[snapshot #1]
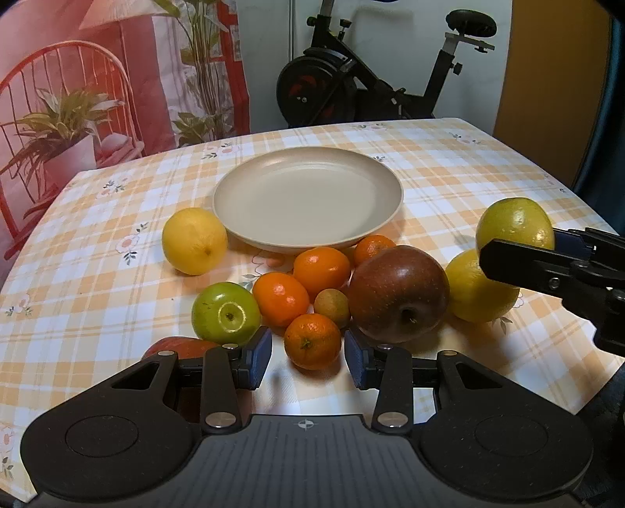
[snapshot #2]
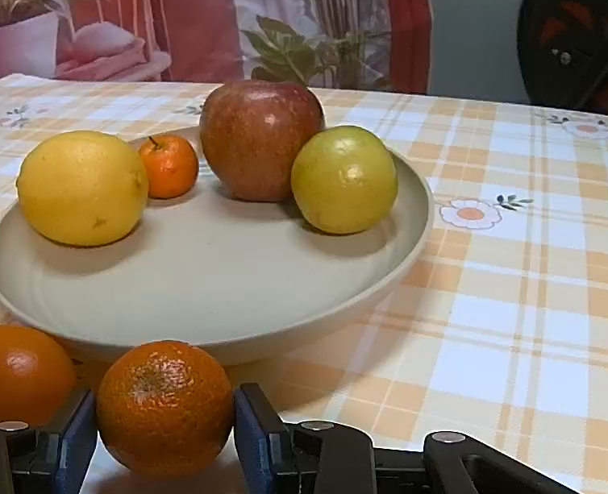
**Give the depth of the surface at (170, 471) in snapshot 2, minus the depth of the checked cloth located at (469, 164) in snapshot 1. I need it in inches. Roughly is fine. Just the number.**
-10

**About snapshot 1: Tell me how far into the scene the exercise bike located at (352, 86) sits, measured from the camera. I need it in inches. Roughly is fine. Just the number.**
45

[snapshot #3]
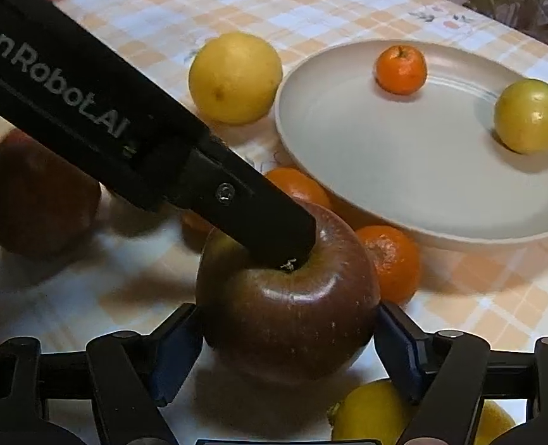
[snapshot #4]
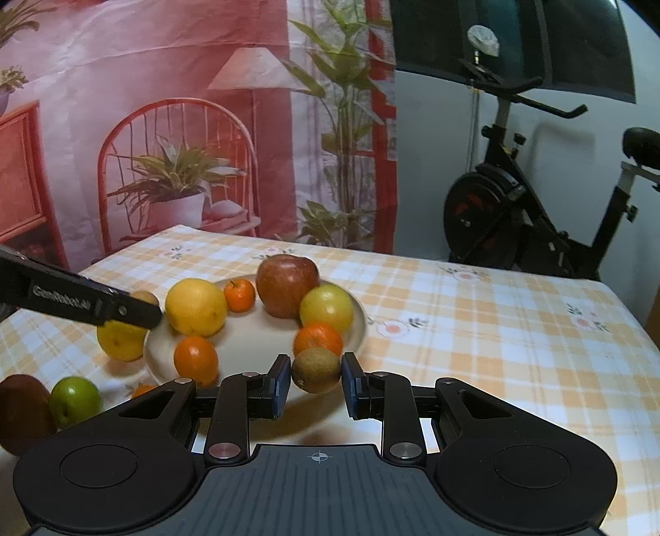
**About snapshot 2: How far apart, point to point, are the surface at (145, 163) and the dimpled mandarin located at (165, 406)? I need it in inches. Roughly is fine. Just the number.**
8

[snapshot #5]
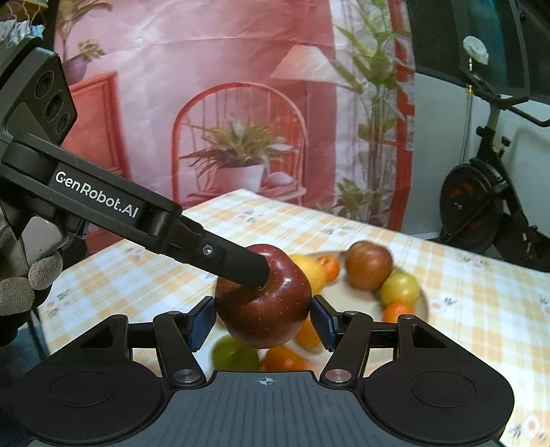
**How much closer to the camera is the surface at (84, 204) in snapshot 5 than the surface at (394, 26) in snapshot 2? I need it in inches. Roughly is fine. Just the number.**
36

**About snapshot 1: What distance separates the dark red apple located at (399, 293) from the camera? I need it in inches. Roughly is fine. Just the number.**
6

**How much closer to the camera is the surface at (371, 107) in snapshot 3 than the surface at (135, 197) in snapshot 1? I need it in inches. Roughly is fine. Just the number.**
2

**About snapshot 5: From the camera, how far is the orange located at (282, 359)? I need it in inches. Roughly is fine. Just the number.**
8

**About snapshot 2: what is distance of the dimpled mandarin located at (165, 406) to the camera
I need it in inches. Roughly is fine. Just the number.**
5

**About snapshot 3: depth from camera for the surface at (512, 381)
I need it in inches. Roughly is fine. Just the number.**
3

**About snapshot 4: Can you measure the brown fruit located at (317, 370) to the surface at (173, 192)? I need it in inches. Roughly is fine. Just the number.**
27

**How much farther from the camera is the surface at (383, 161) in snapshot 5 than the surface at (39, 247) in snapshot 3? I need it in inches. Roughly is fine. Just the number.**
26

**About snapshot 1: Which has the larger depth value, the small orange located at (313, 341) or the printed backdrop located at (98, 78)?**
printed backdrop

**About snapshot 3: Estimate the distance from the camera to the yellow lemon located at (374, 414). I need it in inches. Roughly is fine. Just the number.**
4

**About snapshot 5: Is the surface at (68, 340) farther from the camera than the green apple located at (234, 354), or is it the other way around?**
surface at (68, 340)

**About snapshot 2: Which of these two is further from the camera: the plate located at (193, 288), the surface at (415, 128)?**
surface at (415, 128)

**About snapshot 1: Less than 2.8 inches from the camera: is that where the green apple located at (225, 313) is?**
Nope

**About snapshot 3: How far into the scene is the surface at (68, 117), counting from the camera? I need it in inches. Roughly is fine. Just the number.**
3

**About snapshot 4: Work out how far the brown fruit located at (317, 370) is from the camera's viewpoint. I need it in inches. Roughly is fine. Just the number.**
5

